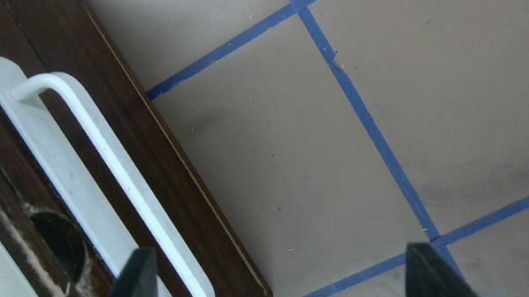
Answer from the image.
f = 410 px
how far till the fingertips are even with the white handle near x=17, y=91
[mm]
59
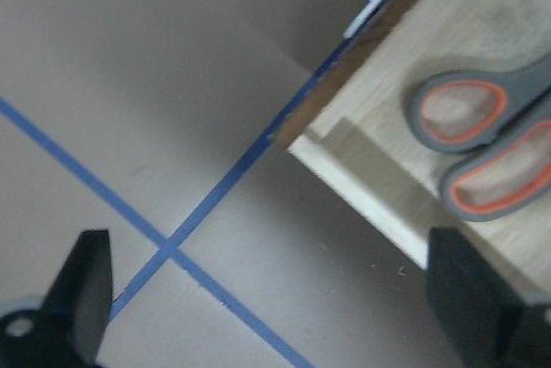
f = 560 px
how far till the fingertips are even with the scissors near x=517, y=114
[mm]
174
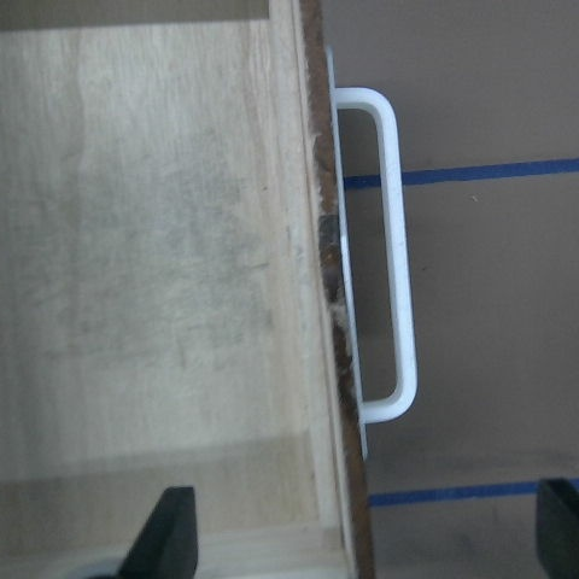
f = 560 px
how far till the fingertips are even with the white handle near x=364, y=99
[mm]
127
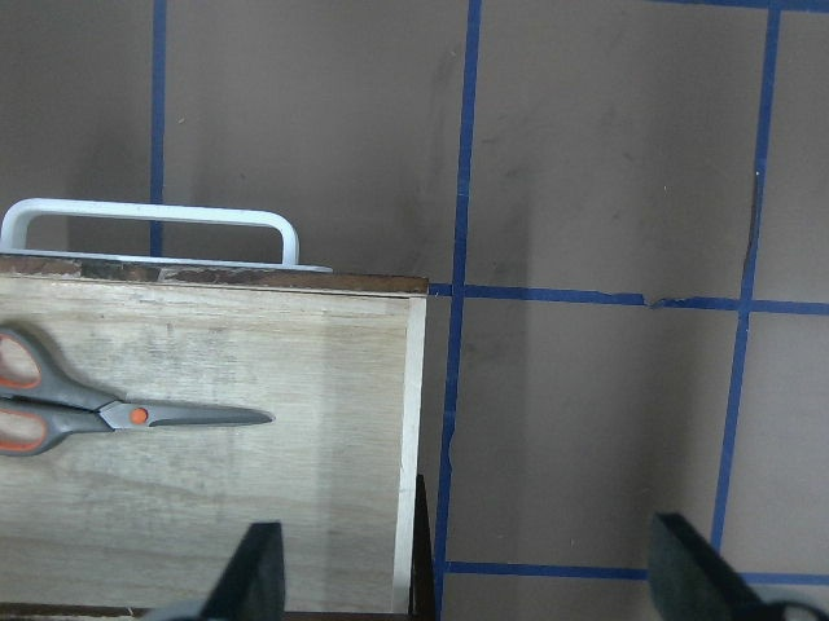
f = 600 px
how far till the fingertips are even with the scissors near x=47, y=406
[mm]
207
